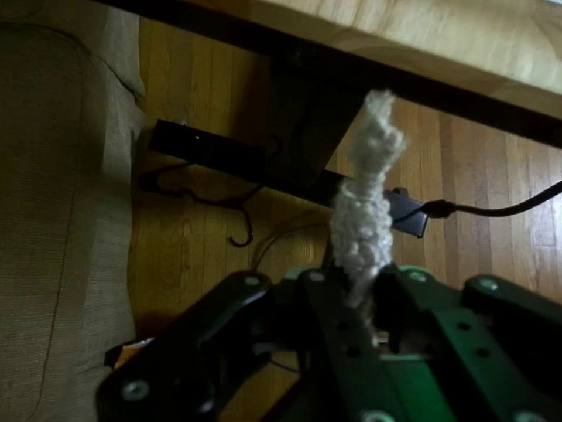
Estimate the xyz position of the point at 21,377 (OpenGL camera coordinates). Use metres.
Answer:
(-0.320, -0.205, -0.520)

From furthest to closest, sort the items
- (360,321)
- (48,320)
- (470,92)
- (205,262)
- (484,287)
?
(205,262)
(48,320)
(470,92)
(484,287)
(360,321)

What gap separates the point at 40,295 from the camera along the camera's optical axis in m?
0.54

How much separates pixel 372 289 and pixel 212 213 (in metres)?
0.90

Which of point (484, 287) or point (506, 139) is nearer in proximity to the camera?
point (484, 287)

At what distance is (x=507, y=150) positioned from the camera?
1083 mm

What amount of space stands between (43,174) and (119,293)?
0.41 meters

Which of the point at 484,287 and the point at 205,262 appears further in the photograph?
the point at 205,262

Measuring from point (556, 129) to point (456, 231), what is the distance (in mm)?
735

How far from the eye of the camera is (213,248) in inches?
39.60

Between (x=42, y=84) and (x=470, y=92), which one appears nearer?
(x=470, y=92)

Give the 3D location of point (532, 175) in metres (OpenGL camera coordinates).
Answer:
(0.616, 0.087, -1.077)

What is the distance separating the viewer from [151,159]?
3.376 ft

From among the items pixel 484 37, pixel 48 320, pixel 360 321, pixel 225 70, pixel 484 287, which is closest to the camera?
pixel 360 321

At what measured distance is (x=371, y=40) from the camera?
11.70 inches

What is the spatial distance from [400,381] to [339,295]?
31 millimetres

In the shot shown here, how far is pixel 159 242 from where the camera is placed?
1000 mm

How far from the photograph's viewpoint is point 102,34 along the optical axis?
0.73 m

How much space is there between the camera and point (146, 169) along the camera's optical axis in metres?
1.02

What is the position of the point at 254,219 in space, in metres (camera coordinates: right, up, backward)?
(-0.064, -0.020, -1.021)

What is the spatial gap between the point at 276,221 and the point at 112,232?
37.0 centimetres

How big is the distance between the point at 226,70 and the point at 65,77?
534 mm

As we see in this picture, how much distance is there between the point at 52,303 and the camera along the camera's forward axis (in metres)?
0.55
